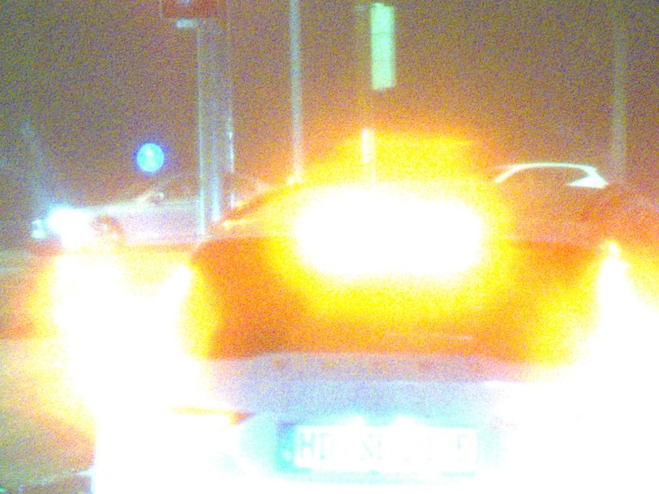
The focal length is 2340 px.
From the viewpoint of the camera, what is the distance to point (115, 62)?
59990 mm

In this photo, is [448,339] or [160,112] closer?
[448,339]

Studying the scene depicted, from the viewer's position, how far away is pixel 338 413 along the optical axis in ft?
19.7

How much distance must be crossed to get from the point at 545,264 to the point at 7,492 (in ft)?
16.3

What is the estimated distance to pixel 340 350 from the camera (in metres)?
6.20

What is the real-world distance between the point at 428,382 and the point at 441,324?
0.33 m

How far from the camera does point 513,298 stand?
600 centimetres

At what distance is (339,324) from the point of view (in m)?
6.39

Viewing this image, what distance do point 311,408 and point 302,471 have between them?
0.16 meters

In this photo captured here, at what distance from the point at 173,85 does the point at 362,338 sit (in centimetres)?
4524

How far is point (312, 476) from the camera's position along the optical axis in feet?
19.6

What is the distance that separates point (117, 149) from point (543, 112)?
15.9 metres

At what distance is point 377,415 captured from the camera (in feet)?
19.6

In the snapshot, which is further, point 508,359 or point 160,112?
point 160,112

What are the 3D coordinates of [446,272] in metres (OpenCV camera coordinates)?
(0.30, 0.07, 6.01)

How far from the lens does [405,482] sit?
5976 millimetres

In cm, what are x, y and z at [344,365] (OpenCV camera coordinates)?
(4, 31, 607)

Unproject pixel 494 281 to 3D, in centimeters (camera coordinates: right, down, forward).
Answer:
(42, 9, 602)

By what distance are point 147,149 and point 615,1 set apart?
10706mm

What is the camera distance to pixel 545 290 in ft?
19.8
